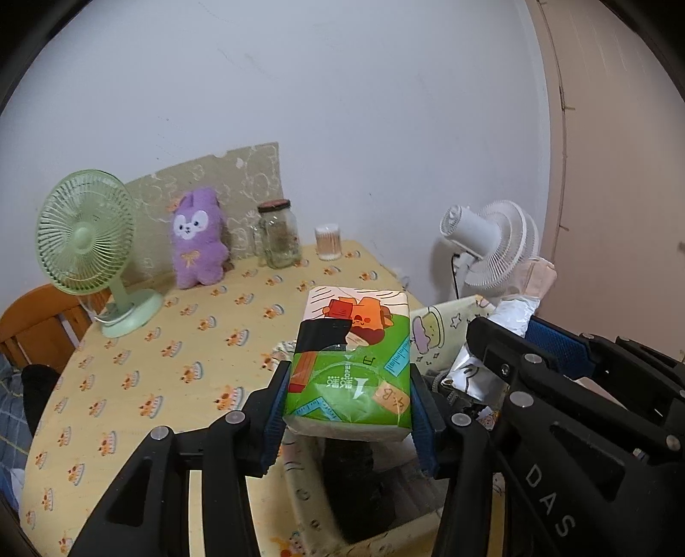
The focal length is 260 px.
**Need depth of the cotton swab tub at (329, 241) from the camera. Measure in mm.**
565 mm, roughly.

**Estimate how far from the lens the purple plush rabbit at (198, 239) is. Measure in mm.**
I'd say 490 mm.

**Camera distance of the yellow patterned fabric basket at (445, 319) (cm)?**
About 22.4 cm.

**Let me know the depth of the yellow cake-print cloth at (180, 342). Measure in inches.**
It's 14.1 in away.

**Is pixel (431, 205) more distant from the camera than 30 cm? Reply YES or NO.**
YES

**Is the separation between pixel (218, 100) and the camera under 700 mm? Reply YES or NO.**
YES

